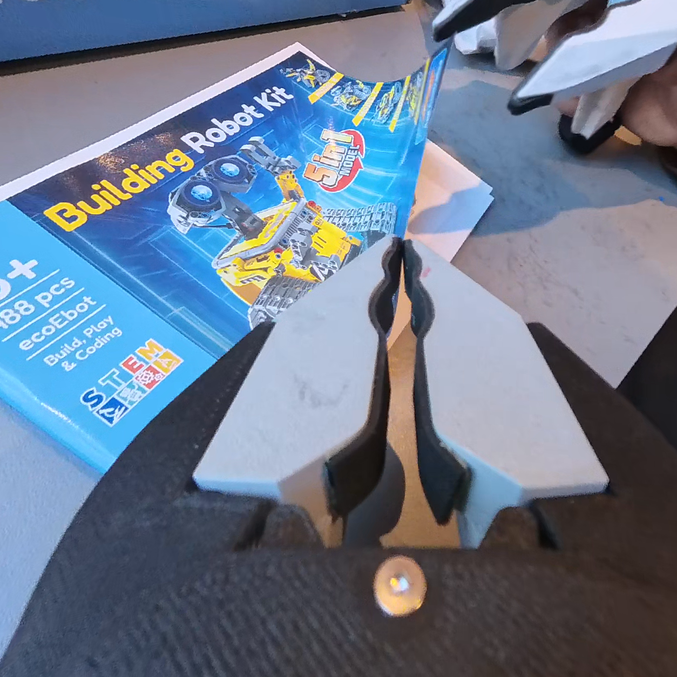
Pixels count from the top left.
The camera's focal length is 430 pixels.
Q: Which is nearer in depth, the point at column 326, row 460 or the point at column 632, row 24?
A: the point at column 326, row 460
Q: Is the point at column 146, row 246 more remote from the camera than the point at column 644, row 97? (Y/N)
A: N
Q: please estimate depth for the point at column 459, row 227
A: 0.199 m
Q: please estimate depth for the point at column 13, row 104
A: 0.171 m
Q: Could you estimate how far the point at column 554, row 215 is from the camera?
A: 0.222 m
